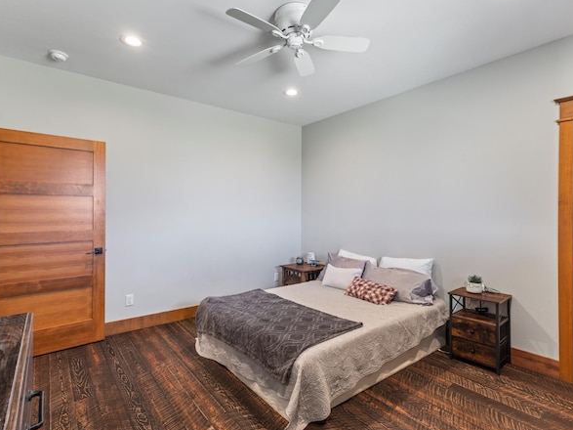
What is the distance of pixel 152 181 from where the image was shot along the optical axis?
12.2ft

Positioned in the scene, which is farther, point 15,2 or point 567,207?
point 567,207

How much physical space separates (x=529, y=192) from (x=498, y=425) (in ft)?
6.23

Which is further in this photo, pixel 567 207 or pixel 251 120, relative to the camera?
pixel 251 120

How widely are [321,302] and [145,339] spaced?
1.98 metres

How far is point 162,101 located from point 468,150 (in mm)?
3569

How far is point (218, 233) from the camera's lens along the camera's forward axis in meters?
4.28

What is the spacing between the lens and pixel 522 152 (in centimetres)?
274

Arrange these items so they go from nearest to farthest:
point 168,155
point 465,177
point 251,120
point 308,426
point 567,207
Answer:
point 308,426, point 567,207, point 465,177, point 168,155, point 251,120

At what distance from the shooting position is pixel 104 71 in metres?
3.15

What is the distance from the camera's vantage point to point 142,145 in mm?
3634

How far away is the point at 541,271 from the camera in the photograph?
2644 millimetres

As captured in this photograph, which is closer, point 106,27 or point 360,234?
point 106,27

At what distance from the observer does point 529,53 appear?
8.80 feet

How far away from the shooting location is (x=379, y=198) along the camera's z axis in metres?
3.94

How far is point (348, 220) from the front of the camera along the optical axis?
4.34 meters

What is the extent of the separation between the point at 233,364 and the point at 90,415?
1.02 meters

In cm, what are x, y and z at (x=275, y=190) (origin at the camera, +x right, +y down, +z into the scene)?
(-17, -41, 489)

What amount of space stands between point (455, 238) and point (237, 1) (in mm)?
2961

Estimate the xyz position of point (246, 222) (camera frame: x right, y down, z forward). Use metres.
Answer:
(-0.60, 0.11, 4.56)

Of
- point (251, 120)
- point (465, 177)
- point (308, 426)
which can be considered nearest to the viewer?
point (308, 426)

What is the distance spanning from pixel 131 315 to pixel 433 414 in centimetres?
320

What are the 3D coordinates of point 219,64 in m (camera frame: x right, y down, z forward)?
(-0.66, -1.49, 2.96)
